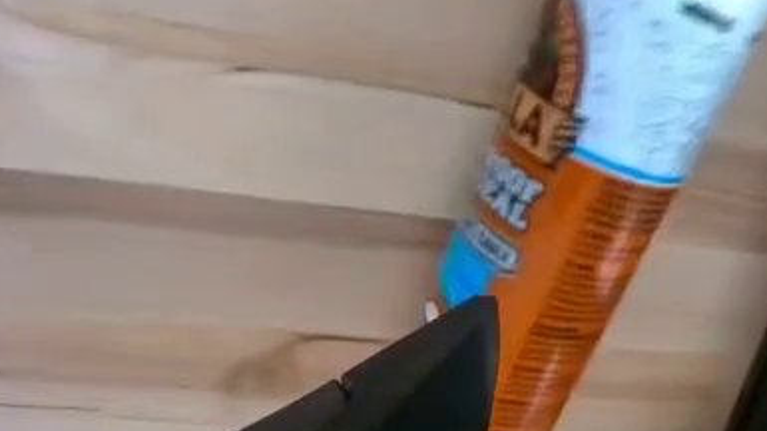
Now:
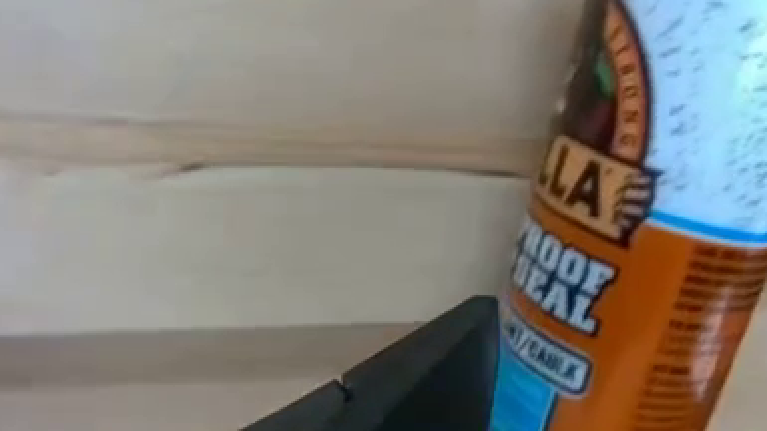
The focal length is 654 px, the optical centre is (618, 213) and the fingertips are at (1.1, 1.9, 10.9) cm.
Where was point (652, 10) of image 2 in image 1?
[592, 1]
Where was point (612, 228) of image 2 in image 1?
[546, 155]
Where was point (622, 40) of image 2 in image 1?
[568, 20]
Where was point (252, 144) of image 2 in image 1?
[290, 58]
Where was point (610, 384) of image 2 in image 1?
[532, 268]
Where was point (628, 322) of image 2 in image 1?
[550, 225]
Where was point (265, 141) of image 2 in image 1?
[301, 57]
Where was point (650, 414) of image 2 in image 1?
[561, 296]
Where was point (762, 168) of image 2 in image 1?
[660, 127]
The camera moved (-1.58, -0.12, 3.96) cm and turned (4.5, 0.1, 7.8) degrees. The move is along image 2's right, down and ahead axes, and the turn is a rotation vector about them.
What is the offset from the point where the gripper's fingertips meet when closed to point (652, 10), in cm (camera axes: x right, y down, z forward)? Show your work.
Same point in image 1: (592, 1)
Lens distortion: small
Corrected for the turn = (592, 1) rotated by (-4.5, -0.1, -7.8) degrees = (567, 62)
Disparity in x = 567 - 652 = -85 px
Pixels from centre = 567 - 618 = -51 px
Depth = (focal length * move right - pixels from centre * move ahead) / disparity = (654 * (-1.58) - (-51) * 3.96) / (-85) = (-1033.32 - (-201.96)) / (-85) = -831.36 / (-85) = 9.8 cm
Right of the camera = (x - centre x) * depth / focal length = (652 - 618) * 9.8 / 654 = 0.5 cm
Down from the camera = (y - centre y) * depth / focal length = (10 - 213) * 9.8 / 654 = -3.0 cm
From the fingertips = (right, down, depth) - fingertips = (0.5, -3.0, 9.8) - (1.1, 1.9, 10.9) = (-0.6, -4.9, -1.1) cm
Between the fingers? no
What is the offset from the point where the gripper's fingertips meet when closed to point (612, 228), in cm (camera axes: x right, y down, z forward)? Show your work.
Same point in image 1: (546, 155)
Lens distortion: small
Corrected for the turn = (546, 155) rotated by (-4.5, -0.1, -7.8) degrees = (541, 217)
Disparity in x = 541 - 612 = -71 px
Pixels from centre = 541 - 618 = -77 px
Depth = (focal length * move right - pixels from centre * move ahead) / disparity = (654 * (-1.58) - (-77) * 3.96) / (-71) = (-1033.32 - (-304.92)) / (-71) = -728.4 / (-71) = 10.3 cm
Right of the camera = (x - centre x) * depth / focal length = (612 - 618) * 10.3 / 654 = -0.1 cm
Down from the camera = (y - centre y) * depth / focal length = (228 - 213) * 10.3 / 654 = 0.2 cm
From the fingertips = (right, down, depth) - fingertips = (-0.1, 0.2, 10.3) - (1.1, 1.9, 10.9) = (-1.2, -1.7, -0.6) cm
Between the fingers? maybe
